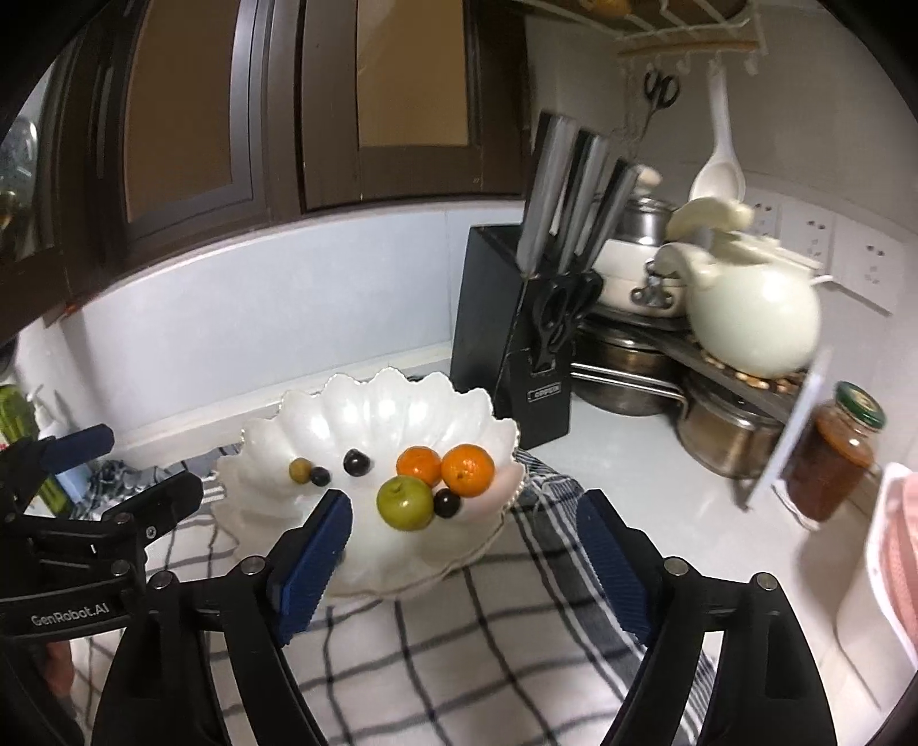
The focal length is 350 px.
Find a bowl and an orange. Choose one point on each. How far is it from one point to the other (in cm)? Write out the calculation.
Bowl: pixel (390, 412), depth ≈ 40.3 cm
Orange: pixel (466, 465), depth ≈ 29.7 cm
Difference across the image ≈ 9.6 cm
Depth difference = 40.3 − 29.7 = 10.6 cm
Distance = √(difference across the image² + depth difference²) = √(9.6² + 10.6²) = 14.3 cm
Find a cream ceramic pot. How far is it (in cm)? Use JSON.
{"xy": [753, 301], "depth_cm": 22.3}
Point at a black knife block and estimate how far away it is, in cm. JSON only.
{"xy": [495, 343], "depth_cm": 34.2}
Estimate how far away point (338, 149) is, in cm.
36.1
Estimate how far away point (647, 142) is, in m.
0.34
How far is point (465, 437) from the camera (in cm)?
36.4
